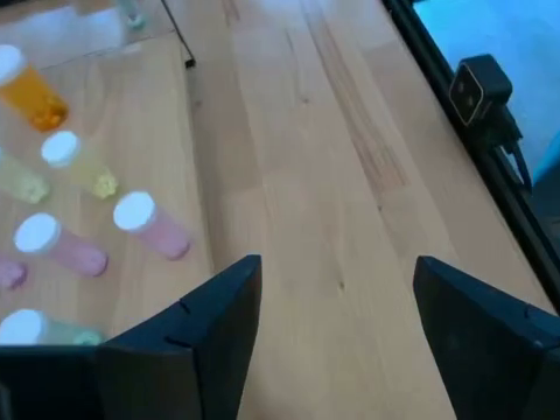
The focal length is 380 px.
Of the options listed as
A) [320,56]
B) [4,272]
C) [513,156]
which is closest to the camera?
[4,272]

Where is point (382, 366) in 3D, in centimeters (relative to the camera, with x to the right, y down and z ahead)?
(7.4, 11.4, 26.8)

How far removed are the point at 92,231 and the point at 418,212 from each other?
272mm

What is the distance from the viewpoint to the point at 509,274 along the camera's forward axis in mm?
282

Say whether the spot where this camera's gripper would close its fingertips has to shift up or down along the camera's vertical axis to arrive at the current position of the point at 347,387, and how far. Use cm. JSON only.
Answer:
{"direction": "down", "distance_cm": 10.8}

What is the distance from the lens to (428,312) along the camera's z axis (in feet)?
0.309

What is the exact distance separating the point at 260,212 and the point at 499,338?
0.945 feet

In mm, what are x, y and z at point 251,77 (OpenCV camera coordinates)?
(-32, -150, 431)

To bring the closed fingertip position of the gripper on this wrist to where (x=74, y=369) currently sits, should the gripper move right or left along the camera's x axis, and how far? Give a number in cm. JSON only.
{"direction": "left", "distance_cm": 3.6}

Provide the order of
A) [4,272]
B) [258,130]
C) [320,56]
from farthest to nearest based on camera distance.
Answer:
1. [320,56]
2. [258,130]
3. [4,272]

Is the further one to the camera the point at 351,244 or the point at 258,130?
the point at 258,130

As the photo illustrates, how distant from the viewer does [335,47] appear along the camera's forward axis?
43.1 centimetres

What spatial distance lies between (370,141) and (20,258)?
32.0 cm

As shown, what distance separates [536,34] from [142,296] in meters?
1.765

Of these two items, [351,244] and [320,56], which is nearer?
[351,244]

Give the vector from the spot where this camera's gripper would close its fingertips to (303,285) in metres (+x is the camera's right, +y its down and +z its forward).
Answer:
(0.003, 0.041, 0.199)

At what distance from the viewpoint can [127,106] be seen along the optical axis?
37.6cm

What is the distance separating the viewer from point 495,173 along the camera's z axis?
1.053 feet

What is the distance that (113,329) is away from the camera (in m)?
0.273

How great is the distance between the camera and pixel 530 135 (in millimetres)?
1217

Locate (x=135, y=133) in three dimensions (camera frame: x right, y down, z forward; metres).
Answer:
(-0.133, -0.071, 0.358)

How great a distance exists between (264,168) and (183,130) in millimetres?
81

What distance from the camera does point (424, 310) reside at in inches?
3.82

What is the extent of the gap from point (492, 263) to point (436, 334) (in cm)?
23.7

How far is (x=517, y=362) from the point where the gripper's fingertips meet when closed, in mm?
53

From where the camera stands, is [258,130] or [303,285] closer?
[303,285]

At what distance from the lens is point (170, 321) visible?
0.223ft
